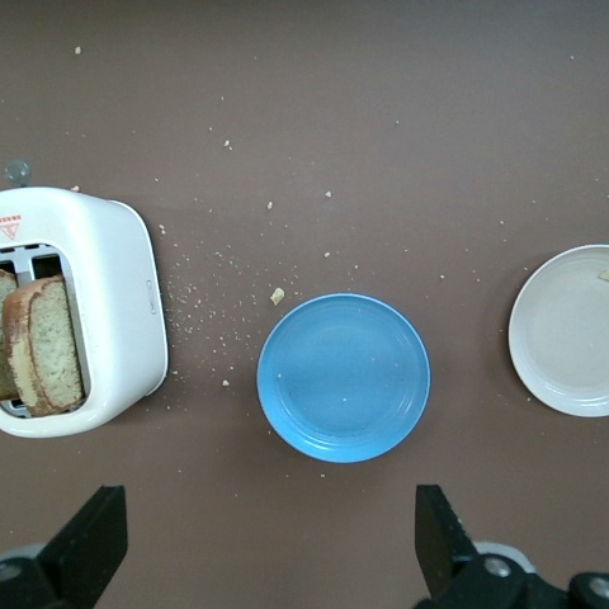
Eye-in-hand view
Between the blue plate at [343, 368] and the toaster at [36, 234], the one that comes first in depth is the toaster.
